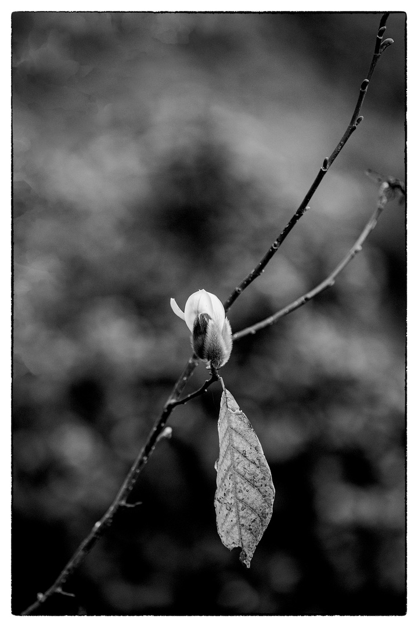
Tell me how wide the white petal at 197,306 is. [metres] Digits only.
0.016
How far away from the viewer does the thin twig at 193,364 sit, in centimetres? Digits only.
38.2
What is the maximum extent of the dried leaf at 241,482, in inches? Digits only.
3.5
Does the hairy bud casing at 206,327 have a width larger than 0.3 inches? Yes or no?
Yes
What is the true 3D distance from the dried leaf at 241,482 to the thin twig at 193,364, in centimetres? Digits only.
7.6
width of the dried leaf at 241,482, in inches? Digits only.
1.1
